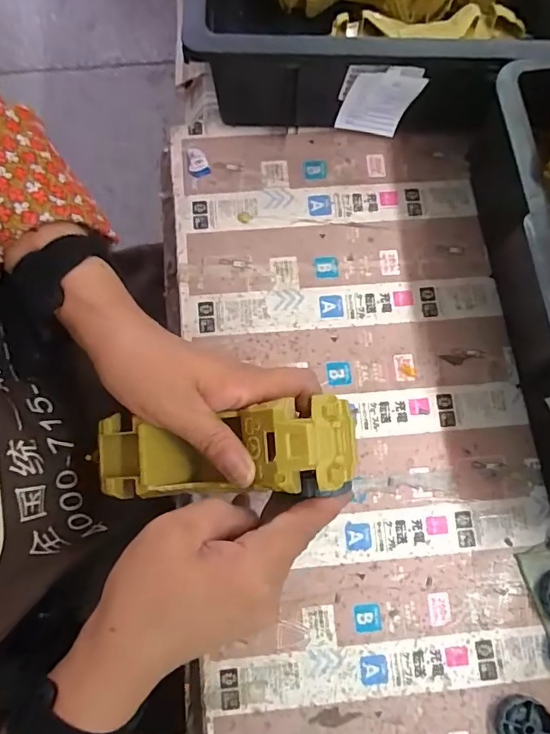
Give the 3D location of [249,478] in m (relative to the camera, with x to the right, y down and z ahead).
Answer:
(-0.014, 0.068, 0.284)

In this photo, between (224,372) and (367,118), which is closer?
(224,372)

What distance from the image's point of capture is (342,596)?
357 mm

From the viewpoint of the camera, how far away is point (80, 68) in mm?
1445

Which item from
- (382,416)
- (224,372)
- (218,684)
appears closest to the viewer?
(224,372)

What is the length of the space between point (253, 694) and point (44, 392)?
264mm

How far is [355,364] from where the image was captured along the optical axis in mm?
415

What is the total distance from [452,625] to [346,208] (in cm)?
35.7

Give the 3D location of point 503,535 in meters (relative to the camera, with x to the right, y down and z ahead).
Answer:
(0.180, 0.135, 0.373)

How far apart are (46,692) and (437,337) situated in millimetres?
365

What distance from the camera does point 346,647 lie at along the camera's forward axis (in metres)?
0.347

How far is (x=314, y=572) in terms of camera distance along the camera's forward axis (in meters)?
0.363

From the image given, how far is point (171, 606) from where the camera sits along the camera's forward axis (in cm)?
22.8

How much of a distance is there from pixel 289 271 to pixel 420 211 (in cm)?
13.4

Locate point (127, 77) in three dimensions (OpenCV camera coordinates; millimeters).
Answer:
(-399, -774, 1460)

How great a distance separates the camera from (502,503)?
38.1cm

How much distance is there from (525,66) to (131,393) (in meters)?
0.361

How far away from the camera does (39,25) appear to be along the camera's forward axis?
4.915ft

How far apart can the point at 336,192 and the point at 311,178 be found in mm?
27

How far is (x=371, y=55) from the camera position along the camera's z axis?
0.386m

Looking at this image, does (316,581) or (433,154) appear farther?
(433,154)

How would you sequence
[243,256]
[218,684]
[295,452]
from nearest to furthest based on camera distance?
[295,452]
[218,684]
[243,256]

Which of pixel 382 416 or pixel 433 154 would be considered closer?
pixel 382 416
